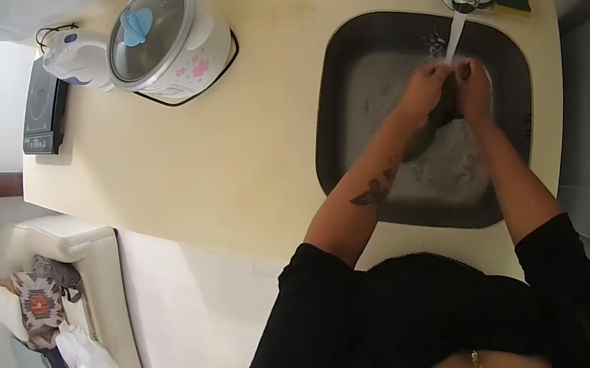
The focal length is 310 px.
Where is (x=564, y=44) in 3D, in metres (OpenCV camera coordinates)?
(0.478, -0.274, 0.358)

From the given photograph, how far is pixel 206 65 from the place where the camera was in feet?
1.580

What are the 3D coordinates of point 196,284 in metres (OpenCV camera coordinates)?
(-0.551, 0.529, 1.553)

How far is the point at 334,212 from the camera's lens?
0.355 m

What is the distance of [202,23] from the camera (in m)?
0.406

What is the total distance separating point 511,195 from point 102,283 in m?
1.952

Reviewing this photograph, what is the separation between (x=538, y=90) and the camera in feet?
1.300

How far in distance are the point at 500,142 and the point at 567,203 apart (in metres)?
0.207

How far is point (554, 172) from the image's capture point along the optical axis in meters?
0.394

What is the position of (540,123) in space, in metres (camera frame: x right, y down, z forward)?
(0.416, -0.113, 0.399)

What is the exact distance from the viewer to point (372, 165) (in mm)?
360

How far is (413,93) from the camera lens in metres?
0.375

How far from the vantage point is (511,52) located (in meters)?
0.502

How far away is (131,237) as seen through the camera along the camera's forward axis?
1659 millimetres
